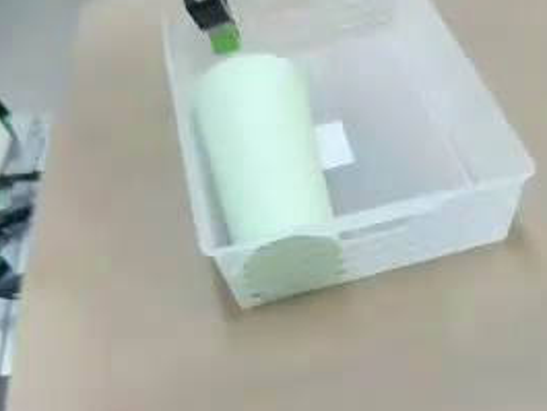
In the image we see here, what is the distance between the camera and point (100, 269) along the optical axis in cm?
56.0

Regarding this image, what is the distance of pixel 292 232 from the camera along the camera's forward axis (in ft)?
1.439

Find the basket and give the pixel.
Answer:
[471, 141]

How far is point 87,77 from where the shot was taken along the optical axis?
82.2 centimetres

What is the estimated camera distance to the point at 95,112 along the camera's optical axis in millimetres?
757

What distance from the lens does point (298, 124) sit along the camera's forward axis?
1.655 ft

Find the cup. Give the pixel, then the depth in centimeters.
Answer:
(267, 164), 48.2 centimeters

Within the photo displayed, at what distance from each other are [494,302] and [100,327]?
269 millimetres

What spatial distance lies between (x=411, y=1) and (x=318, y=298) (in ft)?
0.910

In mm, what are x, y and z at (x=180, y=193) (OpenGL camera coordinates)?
(-77, 11, -617)

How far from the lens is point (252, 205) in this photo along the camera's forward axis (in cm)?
47.1

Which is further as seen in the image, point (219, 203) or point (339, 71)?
point (339, 71)

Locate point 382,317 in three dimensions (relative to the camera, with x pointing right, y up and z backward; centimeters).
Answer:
(6.9, -7.1, -47.0)

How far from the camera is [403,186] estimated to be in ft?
1.867

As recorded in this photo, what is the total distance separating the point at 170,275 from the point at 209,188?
73 millimetres

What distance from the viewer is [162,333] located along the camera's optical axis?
0.495 m

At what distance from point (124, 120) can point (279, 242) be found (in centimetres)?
34.3

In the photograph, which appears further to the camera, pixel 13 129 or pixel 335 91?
pixel 13 129
